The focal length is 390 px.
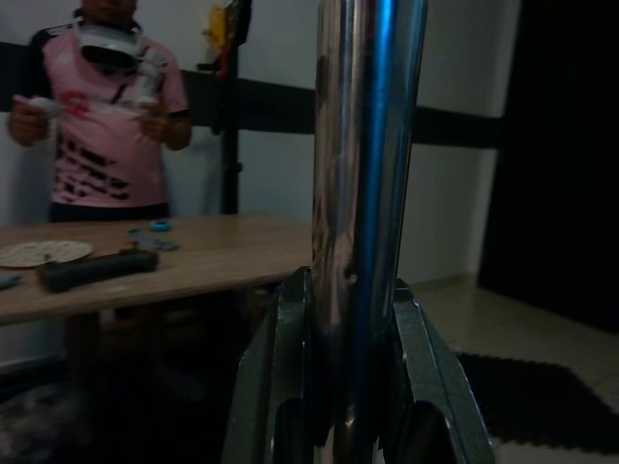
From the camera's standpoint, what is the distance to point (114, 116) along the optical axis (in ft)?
3.283

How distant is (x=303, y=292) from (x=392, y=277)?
0.020 m

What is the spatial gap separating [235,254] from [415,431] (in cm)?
80.0

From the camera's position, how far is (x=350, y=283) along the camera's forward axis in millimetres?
70

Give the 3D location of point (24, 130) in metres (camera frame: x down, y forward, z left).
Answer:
(-0.248, 0.869, 0.666)

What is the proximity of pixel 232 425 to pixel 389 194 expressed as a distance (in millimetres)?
47

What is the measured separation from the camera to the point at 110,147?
100.2 centimetres

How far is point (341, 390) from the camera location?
3.00 inches

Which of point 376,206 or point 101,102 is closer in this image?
point 376,206

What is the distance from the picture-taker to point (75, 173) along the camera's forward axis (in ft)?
3.285

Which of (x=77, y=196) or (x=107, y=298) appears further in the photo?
(x=77, y=196)

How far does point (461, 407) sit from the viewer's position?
0.062m

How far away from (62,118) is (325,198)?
3.839 feet

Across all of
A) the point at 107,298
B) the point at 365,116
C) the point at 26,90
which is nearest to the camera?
the point at 365,116

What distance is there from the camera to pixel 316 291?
0.075m

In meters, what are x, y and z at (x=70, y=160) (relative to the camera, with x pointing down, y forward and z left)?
(-0.202, 1.001, 0.644)

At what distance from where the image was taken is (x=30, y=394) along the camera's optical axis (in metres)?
1.001
